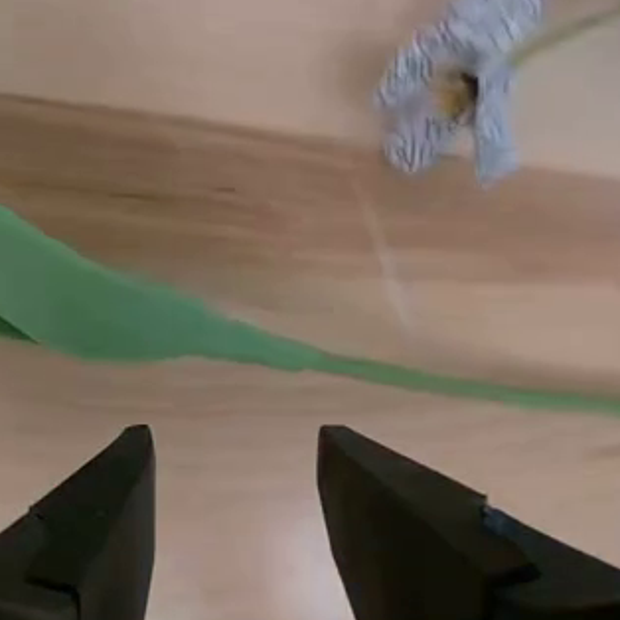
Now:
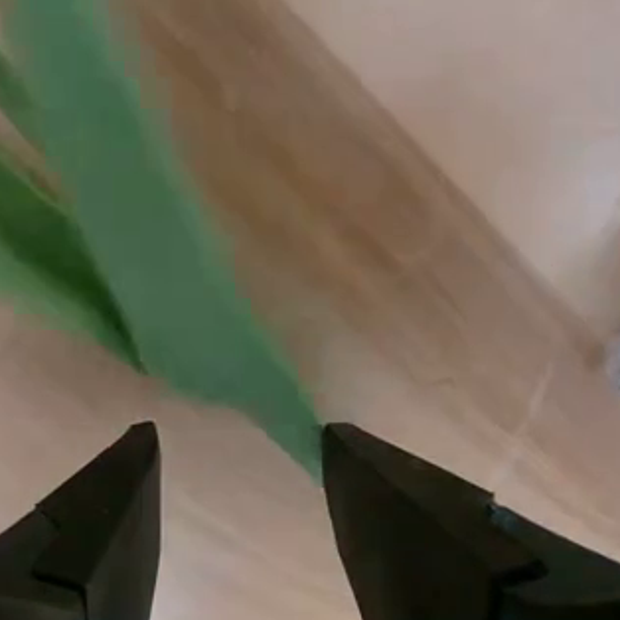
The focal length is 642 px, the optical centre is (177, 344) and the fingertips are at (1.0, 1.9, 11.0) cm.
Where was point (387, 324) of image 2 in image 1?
[208, 239]
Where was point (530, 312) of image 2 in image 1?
[304, 160]
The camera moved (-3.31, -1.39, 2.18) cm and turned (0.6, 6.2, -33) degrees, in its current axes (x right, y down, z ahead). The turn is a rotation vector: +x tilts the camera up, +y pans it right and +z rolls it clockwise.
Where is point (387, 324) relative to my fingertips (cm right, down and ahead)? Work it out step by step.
In image 1: (208, 239)
Lens distortion: small
Without the rotation = (208, 239) rotated by (-0.6, -6.2, 33) degrees = (192, 260)
Parallax in x = 192 − 387 = -195 px
Pixels from centre = 192 − 177 = 15 px
Depth = (focal length × move right − pixels from centre × move ahead) ÷ parallax = (642 × (-3.31) − 15 × 2.18) ÷ (-195) = (-2125.02 − 32.7) ÷ (-195) = -2157.72 ÷ (-195) = 11.1 cm
Right of the camera = (x − centre x) × depth ÷ focal length = (387 − 177) × 11.1 ÷ 642 = 3.6 cm
Down from the camera = (y − centre y) × depth ÷ focal length = (324 − 344) × 11.1 ÷ 642 = -0.3 cm
From the fingertips = (right, down, depth) − fingertips = (3.6, -0.3, 11.1) − (1.0, 1.9, 11.0) = (2.6, -2.2, 0.1) cm
Between the fingers? no
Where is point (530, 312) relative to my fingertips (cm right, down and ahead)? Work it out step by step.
In image 1: (304, 160)
Lens distortion: small
Without the rotation = (304, 160) rotated by (-0.6, -6.2, 33) degrees = (312, 248)
Parallax in x = 312 − 530 = -218 px
Pixels from centre = 312 − 177 = 135 px
Depth = (focal length × move right − pixels from centre × move ahead) ÷ parallax = (642 × (-3.31) − 135 × 2.18) ÷ (-218) = (-2125.02 − 294.3) ÷ (-218) = -2419.32 ÷ (-218) = 11.1 cm
Right of the camera = (x − centre x) × depth ÷ focal length = (530 − 177) × 11.1 ÷ 642 = 6.1 cm
Down from the camera = (y − centre y) × depth ÷ focal length = (312 − 344) × 11.1 ÷ 642 = -0.6 cm
From the fingertips = (right, down, depth) − fingertips = (6.1, -0.6, 11.1) − (1.0, 1.9, 11.0) = (5.1, -2.5, 0.1) cm
Between the fingers? no
